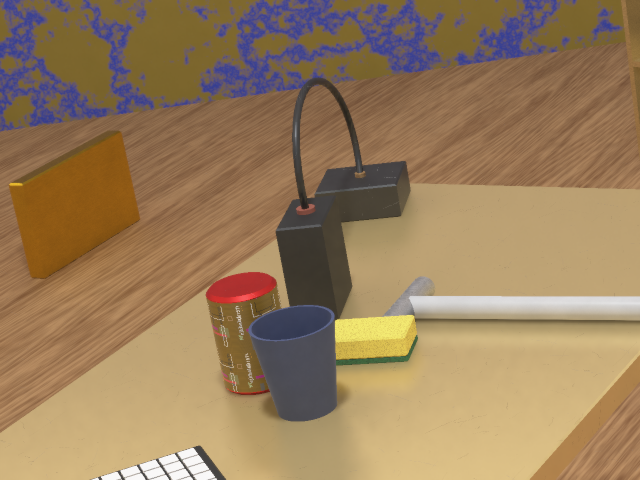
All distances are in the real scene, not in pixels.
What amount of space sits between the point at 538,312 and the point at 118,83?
3.626m

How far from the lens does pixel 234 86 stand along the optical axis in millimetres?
5351

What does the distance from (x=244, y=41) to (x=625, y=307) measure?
3550mm

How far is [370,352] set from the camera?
187.0 centimetres

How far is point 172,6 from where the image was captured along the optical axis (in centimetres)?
528.1

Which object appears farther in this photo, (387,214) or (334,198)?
(387,214)

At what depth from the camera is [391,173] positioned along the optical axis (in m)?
2.318

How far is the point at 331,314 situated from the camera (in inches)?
69.75

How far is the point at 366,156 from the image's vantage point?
4591 mm

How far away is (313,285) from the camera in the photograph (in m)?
1.986

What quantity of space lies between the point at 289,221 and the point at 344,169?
1.292 feet

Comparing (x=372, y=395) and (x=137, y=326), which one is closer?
(x=372, y=395)

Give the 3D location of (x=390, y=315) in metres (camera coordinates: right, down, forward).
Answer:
(0.075, 0.081, 1.920)

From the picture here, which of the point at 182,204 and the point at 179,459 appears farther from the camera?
the point at 182,204

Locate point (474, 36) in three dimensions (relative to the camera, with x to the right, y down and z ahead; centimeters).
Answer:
(44.9, -59.2, 523.4)

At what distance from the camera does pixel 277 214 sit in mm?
4280

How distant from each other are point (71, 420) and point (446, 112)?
3.075 metres

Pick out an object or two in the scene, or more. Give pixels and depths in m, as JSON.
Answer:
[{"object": "cup", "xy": [298, 360], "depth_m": 1.740}, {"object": "hammer", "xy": [510, 306], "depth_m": 1.905}]
